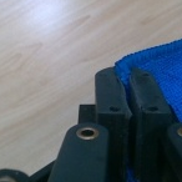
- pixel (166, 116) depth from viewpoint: 3 inches
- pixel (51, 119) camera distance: 9 inches
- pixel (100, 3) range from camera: 13 inches
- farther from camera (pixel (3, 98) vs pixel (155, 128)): pixel (3, 98)
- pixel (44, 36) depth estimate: 12 inches
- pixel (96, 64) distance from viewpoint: 11 inches
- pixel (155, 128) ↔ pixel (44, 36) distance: 10 inches
